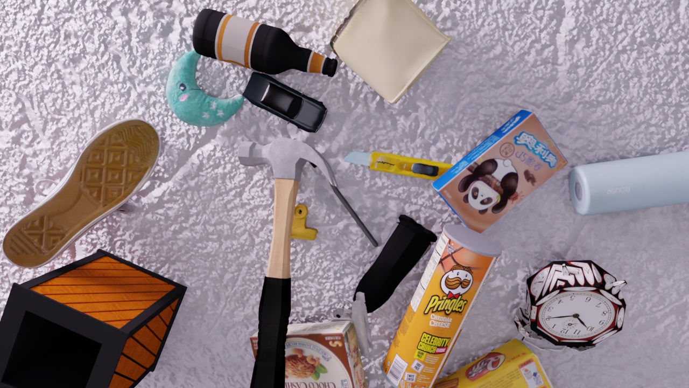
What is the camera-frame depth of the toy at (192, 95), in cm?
66.3
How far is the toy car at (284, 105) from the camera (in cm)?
65.3
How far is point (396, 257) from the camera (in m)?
0.632
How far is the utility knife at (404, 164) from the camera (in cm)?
66.4
